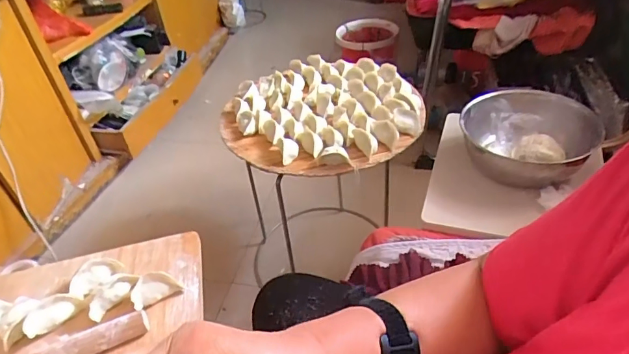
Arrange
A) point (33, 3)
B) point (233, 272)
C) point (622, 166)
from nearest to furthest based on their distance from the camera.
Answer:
point (622, 166)
point (233, 272)
point (33, 3)

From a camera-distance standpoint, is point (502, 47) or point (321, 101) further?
point (502, 47)

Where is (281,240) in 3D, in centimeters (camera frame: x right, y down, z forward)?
(-9.1, 17.3, 123.2)

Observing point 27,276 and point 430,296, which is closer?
point 430,296

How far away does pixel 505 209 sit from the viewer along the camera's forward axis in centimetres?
74.6

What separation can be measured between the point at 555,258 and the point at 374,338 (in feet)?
0.418

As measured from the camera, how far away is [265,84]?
99.7 centimetres

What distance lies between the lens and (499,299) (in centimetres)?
33.8

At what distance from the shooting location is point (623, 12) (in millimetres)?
1308

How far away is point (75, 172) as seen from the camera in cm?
143.5

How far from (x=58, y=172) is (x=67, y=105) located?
0.214 meters

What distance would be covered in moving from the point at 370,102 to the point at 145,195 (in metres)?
0.890

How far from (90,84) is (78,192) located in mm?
394

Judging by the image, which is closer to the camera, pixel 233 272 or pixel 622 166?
pixel 622 166

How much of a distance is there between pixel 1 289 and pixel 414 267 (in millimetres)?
562

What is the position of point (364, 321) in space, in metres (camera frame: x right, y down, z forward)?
(0.034, 0.097, 0.304)

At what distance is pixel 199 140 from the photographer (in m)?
1.699

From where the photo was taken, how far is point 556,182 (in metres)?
0.760

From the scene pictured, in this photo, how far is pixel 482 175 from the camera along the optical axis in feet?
2.694

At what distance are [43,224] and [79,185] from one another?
0.603 ft

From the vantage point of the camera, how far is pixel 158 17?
1.851m

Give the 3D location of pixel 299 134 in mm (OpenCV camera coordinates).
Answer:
(-28, -81, 857)

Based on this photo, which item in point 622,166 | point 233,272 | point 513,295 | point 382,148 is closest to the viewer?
point 622,166
